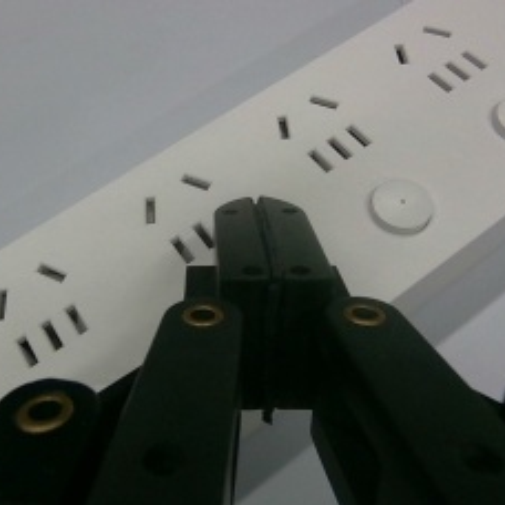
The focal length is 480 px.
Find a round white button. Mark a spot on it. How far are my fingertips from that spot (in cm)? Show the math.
Where the fingertips would meet: at (245, 245), depth ≈ 10.8 cm
Round white button: at (399, 207), depth ≈ 11.4 cm
Forward = object depth − fingertip depth = 11.4 − 10.8 = 0.6 cm
Right of the fingertips ≈ 3.7 cm
Down from the fingertips ≈ -0.9 cm
Distance = √(forward² + right² + down²) = √(0.6² + 3.7² + (-0.9)²) = 3.9 cm
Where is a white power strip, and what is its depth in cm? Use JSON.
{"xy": [328, 167], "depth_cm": 12.2}
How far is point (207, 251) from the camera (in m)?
0.109
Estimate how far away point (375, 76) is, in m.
0.133
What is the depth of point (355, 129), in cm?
12.6
